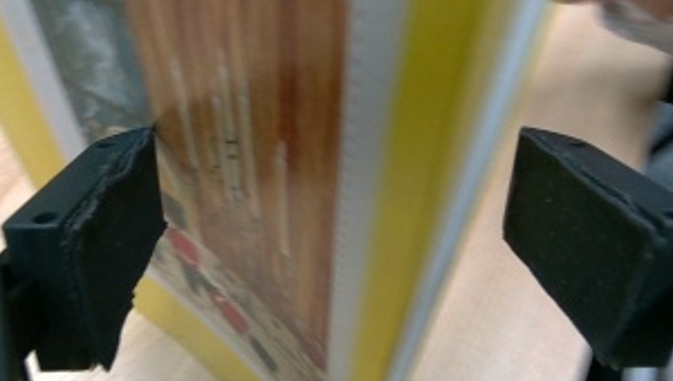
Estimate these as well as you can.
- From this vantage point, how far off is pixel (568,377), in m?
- It's 0.18 metres away.
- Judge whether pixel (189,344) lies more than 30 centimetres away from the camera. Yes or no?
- no
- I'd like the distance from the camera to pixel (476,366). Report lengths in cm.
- About 18 centimetres from the camera.
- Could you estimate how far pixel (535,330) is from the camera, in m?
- Estimated at 0.19 metres.
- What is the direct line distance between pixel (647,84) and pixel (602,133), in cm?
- approx 7 centimetres
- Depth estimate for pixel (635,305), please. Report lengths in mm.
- The depth is 76 millimetres.
